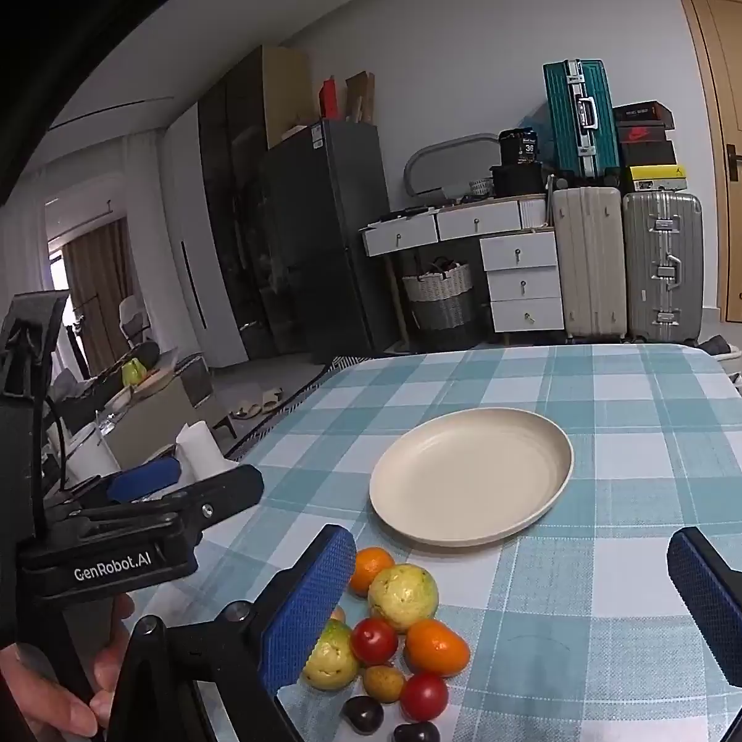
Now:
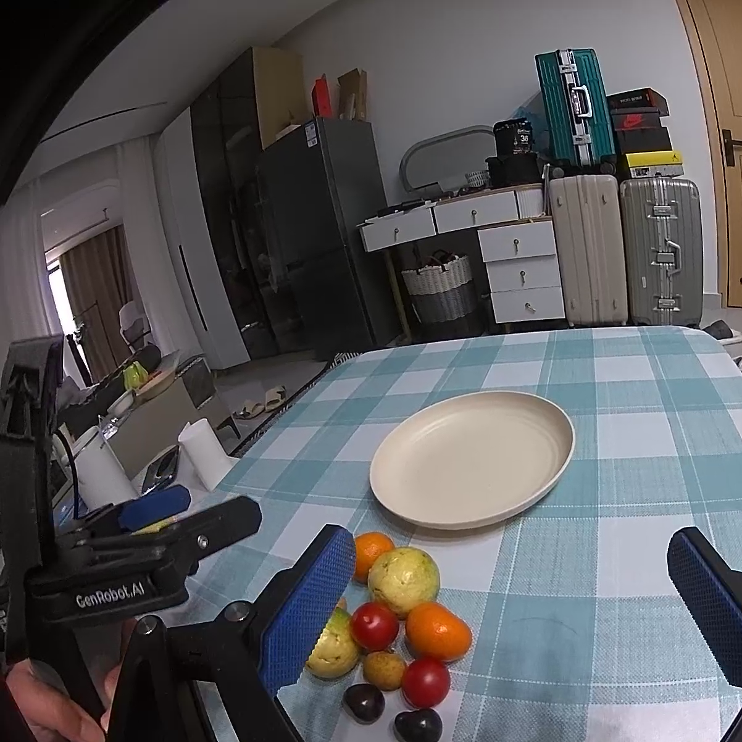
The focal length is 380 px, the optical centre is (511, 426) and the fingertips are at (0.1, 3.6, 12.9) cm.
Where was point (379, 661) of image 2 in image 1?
[378, 675]
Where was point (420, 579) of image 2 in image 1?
[419, 597]
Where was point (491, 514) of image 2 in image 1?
[489, 533]
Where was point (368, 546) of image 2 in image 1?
[368, 561]
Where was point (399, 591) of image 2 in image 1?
[398, 608]
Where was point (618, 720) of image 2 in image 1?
[609, 735]
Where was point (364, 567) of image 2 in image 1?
[364, 582]
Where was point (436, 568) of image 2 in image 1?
[435, 586]
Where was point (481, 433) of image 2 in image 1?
[480, 449]
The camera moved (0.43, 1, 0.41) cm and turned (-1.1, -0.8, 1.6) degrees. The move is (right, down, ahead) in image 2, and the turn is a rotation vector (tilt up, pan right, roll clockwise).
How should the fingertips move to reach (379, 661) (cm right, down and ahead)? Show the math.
Match in image 1: (378, 675)
Lens distortion: too large to triangulate
Estimated depth ~ 17.5 cm
Right of the camera ~ -7.5 cm
Down from the camera ~ 13.3 cm
From the fingertips = (right, down, depth) - fingertips = (-7.5, 13.3, 17.5) - (0.1, 3.6, 12.9) = (-7.6, 9.7, 4.6) cm
Between the fingers? no
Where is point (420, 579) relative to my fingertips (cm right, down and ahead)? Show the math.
Match in image 1: (419, 597)
Lens distortion: too large to triangulate
Estimated depth ~ 22.5 cm
Right of the camera ~ -5.9 cm
Down from the camera ~ 9.8 cm
From the fingertips = (right, down, depth) - fingertips = (-5.9, 9.8, 22.5) - (0.1, 3.6, 12.9) = (-6.0, 6.2, 9.6) cm
Between the fingers? no
